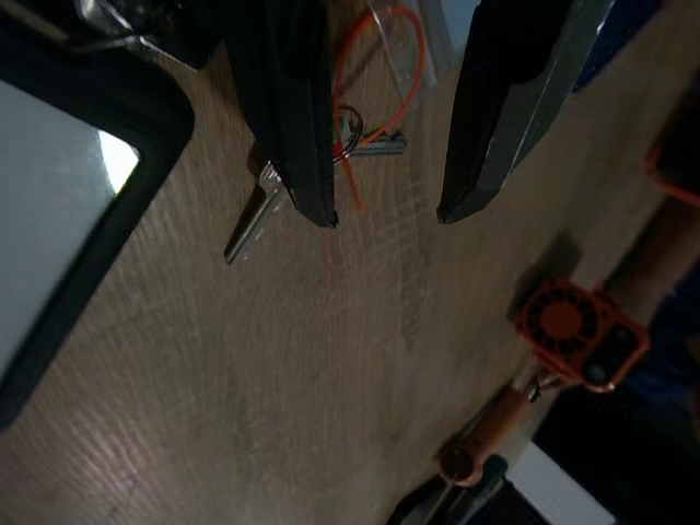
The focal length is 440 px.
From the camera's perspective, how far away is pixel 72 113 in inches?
3.32

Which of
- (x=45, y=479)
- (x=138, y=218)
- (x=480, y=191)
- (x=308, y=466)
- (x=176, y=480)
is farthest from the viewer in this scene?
(x=308, y=466)

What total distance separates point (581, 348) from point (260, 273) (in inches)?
10.85

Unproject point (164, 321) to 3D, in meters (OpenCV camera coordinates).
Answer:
(-0.062, 0.016, 0.141)

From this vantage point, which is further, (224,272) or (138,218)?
(224,272)

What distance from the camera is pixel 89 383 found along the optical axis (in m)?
0.134

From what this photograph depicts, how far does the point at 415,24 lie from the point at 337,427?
0.731 feet

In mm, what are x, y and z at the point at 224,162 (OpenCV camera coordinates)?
(-38, -31, 124)

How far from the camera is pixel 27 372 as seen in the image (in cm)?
11.1

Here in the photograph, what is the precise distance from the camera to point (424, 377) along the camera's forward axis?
1.044 feet

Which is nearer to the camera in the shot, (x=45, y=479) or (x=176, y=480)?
(x=45, y=479)

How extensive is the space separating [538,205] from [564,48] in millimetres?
232

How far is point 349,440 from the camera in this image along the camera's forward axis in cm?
29.2

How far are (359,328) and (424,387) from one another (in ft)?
0.439

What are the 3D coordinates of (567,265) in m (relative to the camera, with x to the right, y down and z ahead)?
(0.195, -0.005, 0.395)

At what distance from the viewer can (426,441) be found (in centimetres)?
41.5

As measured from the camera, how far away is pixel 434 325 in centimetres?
28.0

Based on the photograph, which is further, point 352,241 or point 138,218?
point 352,241

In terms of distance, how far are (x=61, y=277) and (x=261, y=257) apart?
6.4 cm

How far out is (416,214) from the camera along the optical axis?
0.200 meters

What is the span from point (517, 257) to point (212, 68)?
0.838 feet

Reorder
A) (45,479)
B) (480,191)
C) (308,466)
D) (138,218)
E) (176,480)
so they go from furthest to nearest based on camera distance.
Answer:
(308,466) > (176,480) > (45,479) > (138,218) > (480,191)

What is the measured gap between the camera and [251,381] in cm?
18.8
